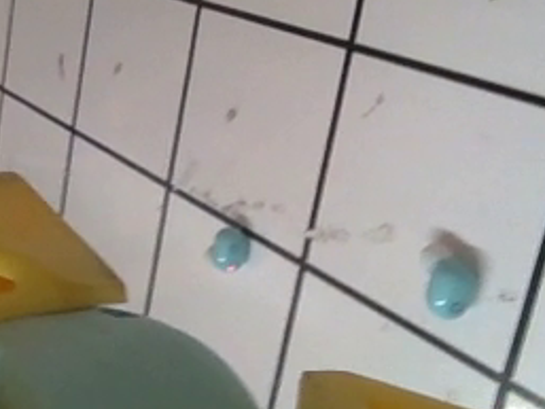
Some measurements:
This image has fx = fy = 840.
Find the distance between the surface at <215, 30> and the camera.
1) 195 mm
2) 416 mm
2) 416 mm
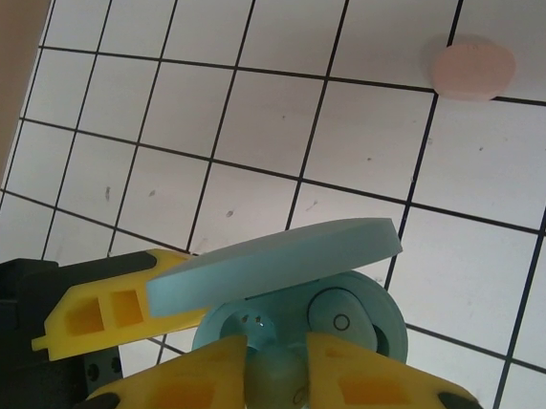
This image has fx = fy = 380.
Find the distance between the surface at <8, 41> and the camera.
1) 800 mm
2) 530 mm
2) 530 mm
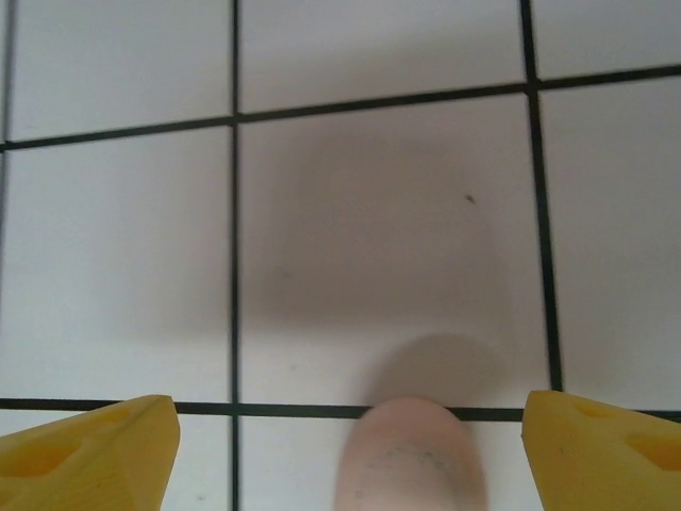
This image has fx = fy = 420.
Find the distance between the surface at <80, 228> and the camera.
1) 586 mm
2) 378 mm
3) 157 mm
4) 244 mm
3) 157 mm
